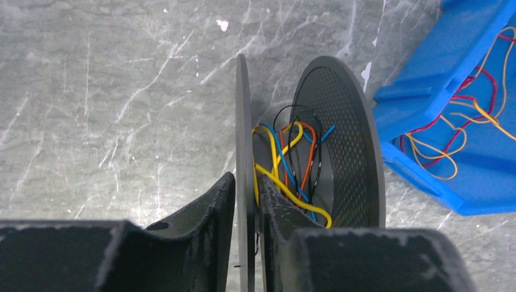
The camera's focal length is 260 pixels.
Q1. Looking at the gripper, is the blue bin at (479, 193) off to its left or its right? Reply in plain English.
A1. Horizontally, the blue bin at (479, 193) is offset from the gripper to the right.

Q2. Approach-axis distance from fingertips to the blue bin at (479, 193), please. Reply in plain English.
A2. Along the gripper's pointing direction, the blue bin at (479, 193) lies ahead of the fingertips by 62 millimeters.

